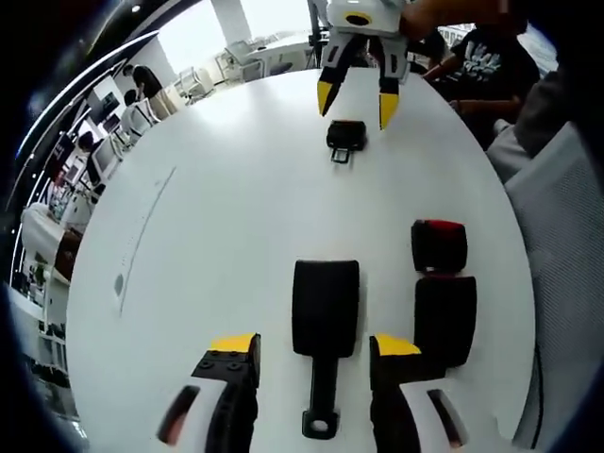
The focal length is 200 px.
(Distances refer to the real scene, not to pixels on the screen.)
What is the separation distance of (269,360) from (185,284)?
5.28 inches

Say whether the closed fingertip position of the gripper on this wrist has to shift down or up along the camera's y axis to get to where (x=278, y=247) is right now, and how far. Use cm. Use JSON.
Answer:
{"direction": "up", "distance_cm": 5.0}

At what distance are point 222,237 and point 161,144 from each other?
49.3 cm

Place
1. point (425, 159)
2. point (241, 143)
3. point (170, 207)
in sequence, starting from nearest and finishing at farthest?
1. point (425, 159)
2. point (170, 207)
3. point (241, 143)

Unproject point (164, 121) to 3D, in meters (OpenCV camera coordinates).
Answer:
(-0.641, -0.513, 0.578)

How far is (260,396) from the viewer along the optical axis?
13.6 centimetres

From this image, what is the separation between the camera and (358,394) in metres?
0.127

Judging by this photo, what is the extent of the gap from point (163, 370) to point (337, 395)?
0.206m

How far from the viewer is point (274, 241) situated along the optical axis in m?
0.204

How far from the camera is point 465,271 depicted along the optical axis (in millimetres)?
155

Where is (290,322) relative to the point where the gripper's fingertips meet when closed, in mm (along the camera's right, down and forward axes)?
(-23, 15, 49)

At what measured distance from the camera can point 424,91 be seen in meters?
0.342

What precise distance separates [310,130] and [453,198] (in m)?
0.230

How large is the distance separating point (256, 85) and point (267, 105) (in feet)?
0.762

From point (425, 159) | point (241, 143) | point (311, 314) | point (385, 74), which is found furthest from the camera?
point (241, 143)

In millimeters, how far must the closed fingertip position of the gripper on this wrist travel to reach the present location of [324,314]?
23

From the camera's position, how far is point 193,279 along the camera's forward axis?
0.657 feet

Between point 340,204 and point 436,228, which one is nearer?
point 436,228

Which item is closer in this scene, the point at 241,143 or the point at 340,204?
the point at 340,204

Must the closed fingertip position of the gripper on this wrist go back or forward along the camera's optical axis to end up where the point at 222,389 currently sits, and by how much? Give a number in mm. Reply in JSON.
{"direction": "back", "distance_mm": 64}

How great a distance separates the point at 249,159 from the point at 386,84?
0.712 feet

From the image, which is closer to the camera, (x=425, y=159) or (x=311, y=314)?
(x=311, y=314)

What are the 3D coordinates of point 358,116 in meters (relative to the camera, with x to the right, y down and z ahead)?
(0.079, -0.210, 0.290)

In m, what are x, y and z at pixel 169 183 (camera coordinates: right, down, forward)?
(-0.275, -0.107, 0.303)

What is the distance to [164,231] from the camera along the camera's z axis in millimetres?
246

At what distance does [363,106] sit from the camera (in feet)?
1.011

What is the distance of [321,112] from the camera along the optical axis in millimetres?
219
